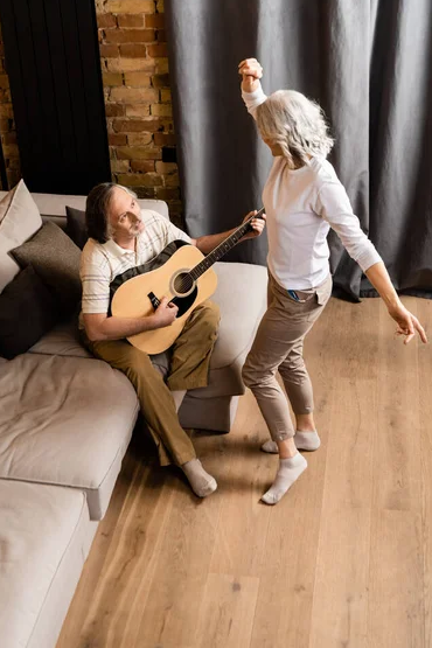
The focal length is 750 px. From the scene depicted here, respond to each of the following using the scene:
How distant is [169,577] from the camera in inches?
90.8

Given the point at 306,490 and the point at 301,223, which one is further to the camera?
the point at 306,490

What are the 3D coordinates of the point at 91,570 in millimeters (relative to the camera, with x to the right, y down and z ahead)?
(-387, 766, 2341)

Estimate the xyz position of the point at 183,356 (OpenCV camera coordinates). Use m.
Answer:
(-0.11, 0.11, 2.61)

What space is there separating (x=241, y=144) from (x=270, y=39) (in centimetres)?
47

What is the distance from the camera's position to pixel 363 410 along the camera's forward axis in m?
2.95

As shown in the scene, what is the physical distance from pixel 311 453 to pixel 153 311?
0.79m

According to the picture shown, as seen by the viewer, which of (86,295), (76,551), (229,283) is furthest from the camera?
(229,283)

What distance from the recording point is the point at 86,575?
2327 mm

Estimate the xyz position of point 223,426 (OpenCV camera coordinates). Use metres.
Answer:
(0.03, 0.39, 2.83)

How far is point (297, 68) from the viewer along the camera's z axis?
330 centimetres

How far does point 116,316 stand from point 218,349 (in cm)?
40

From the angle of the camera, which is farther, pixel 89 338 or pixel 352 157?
pixel 352 157

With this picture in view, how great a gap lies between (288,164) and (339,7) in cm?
129

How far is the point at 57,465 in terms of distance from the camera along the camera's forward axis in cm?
216

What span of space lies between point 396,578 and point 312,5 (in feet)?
7.57

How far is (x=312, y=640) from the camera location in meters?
2.11

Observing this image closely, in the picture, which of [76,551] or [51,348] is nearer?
[76,551]

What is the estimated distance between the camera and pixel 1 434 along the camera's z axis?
7.45 feet

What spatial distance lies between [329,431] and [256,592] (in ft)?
2.55

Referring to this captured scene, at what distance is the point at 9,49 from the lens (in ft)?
10.8

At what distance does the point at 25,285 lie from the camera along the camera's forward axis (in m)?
2.64

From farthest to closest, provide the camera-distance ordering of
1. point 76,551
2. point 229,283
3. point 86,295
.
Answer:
point 229,283 → point 86,295 → point 76,551
